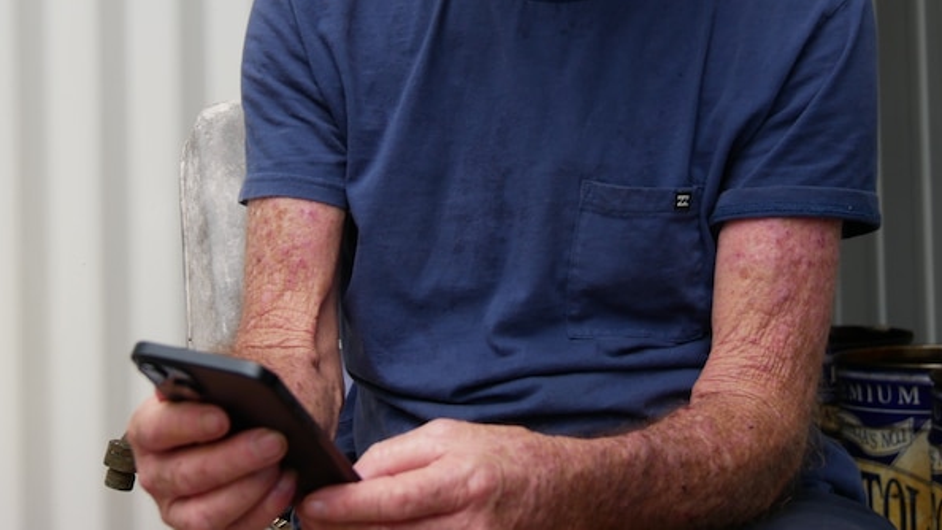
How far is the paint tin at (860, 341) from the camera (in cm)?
368.0
